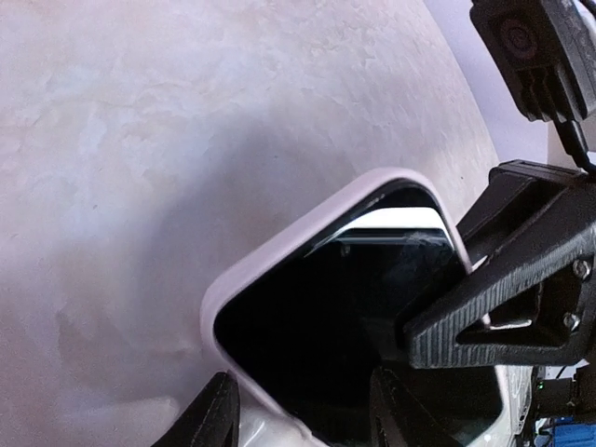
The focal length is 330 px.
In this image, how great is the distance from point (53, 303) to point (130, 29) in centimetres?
10.0

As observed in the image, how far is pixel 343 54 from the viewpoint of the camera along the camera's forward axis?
192mm

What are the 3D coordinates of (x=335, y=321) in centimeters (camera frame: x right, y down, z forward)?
(1.0, 2.7, 8.8)

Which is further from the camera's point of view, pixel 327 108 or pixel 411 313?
pixel 327 108

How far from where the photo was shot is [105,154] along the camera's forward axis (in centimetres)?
8.8

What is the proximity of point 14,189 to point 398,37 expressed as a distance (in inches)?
12.54

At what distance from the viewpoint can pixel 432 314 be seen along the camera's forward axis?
8.3cm

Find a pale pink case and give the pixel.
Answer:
(307, 223)

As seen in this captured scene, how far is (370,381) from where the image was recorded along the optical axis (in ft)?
0.305

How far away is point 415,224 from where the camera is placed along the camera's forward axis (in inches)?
3.31

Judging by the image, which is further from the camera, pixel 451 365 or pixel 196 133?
pixel 196 133

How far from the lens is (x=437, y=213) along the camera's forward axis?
8.5 cm

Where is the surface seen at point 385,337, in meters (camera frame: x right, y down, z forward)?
(0.025, 0.033, 0.089)

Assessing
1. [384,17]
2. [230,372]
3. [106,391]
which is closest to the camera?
[106,391]

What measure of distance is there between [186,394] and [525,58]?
15.4cm

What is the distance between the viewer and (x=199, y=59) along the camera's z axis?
118mm

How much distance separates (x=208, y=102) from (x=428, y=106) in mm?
226

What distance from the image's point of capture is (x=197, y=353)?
94 millimetres
